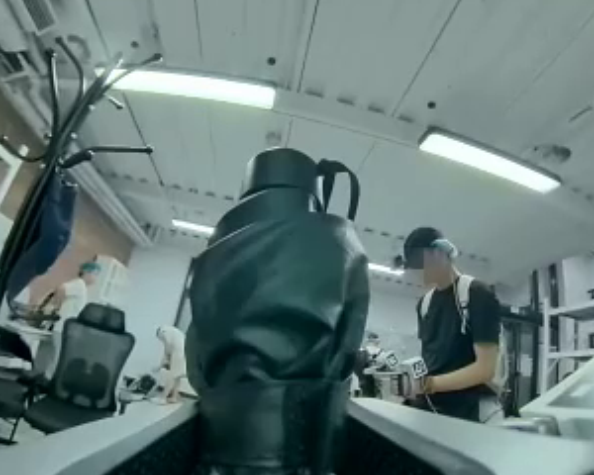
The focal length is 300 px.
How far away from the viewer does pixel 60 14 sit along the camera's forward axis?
1.459m

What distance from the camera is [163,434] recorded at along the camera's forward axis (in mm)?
73

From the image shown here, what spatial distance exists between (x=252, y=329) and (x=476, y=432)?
2.93 inches

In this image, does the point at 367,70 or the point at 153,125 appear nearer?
the point at 367,70

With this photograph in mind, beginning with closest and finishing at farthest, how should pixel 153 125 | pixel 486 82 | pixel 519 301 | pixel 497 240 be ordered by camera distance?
pixel 486 82, pixel 153 125, pixel 497 240, pixel 519 301

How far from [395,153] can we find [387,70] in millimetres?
880

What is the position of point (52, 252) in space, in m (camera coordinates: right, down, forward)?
(-0.485, 0.024, 0.484)

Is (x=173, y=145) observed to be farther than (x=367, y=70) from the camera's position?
Yes

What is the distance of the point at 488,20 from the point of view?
54.40 inches

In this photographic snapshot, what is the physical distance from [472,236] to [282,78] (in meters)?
3.105

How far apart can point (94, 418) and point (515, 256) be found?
512.5 centimetres

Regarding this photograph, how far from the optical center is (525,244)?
3.590 metres

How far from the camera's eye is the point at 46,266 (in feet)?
1.587

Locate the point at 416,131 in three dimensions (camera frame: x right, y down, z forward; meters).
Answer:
(0.911, -0.802, 2.174)

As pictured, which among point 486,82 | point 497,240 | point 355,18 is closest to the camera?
point 355,18

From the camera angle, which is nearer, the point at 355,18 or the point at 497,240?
the point at 355,18

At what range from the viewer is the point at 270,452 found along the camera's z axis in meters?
0.080

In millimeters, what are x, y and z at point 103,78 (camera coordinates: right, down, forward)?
(-485, -422, 633)

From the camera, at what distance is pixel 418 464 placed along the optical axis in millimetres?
63

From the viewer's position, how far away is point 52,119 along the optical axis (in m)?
0.506

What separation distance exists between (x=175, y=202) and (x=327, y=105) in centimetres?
250.3

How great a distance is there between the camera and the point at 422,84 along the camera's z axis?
189.1cm

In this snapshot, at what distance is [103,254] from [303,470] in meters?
4.940
